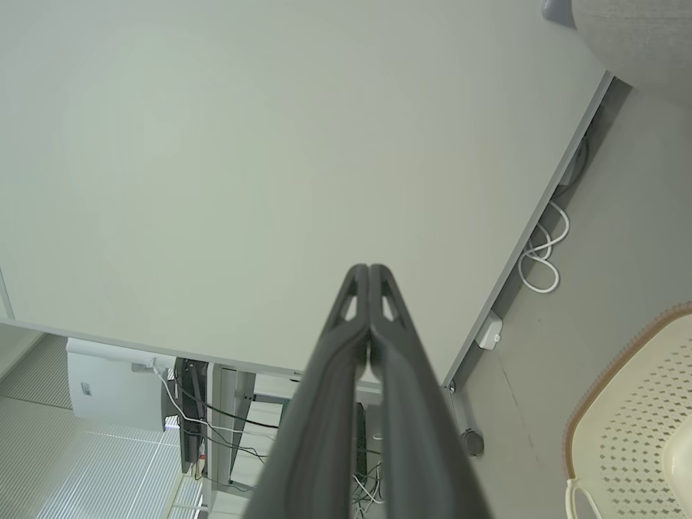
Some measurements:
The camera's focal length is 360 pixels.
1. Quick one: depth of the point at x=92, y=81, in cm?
63.1 cm.
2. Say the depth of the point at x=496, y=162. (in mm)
688 mm.
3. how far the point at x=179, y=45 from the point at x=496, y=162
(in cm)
61.2 cm.
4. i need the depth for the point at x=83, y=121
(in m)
0.668 m.
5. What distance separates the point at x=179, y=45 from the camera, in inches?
23.6 in.
